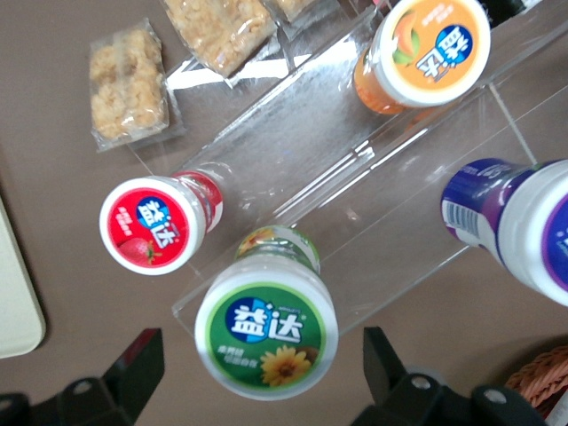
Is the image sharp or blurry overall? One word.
Blurry
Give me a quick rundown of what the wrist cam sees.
Four small bottles with white caps and colored round labels (red, green, orange and purple) lie around a clear plastic divided tray on a brownish surface. A few clear-wrapped, light tan crispy-looking snacks are at the top left. Black gripper fingers show at the bottom, with part of a woven brown item at the lower right.
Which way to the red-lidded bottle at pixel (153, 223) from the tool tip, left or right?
left
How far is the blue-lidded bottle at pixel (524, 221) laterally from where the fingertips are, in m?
right: 0.096
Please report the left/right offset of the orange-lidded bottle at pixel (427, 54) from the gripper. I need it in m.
right: 0.078
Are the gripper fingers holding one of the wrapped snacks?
No, the wrapped snacks are away from the fingers at the top of the view.
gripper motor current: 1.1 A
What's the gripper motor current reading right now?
The gripper motor current reads 1.1 A.
